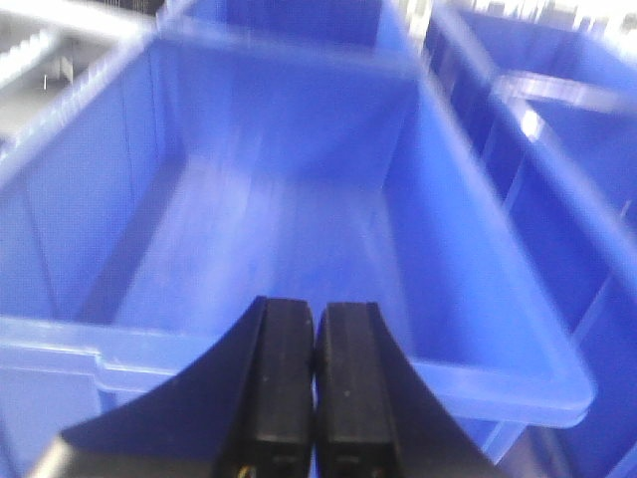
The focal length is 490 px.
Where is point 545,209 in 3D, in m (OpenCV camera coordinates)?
(0.231, -0.007, 0.479)

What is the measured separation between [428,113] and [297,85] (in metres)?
0.172

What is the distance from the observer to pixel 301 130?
654 millimetres

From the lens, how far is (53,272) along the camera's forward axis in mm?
385

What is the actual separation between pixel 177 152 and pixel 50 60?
1.615 ft

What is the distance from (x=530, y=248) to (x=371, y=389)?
46.8cm

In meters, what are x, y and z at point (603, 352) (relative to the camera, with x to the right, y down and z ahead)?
(0.228, 0.104, 0.381)

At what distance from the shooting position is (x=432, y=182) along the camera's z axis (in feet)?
1.630

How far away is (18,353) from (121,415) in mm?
185

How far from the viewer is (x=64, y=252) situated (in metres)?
0.400

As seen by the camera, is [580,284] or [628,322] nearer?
[628,322]

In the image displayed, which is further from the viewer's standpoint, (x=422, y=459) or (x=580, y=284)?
(x=580, y=284)

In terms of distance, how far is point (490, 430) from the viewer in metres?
0.269

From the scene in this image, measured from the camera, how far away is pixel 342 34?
968 mm

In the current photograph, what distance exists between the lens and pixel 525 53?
1064 mm

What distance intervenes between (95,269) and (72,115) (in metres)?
0.153

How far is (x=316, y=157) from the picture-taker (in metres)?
0.675

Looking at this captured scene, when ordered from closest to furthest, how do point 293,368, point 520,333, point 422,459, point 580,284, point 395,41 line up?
point 422,459
point 293,368
point 520,333
point 580,284
point 395,41

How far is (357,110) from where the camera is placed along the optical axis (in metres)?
0.639

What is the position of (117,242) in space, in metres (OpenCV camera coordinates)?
(-0.199, 0.027, 0.520)

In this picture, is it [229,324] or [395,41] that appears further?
[395,41]

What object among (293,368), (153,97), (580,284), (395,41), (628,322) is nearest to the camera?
(293,368)

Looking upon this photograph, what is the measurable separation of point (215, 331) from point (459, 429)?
1.299ft
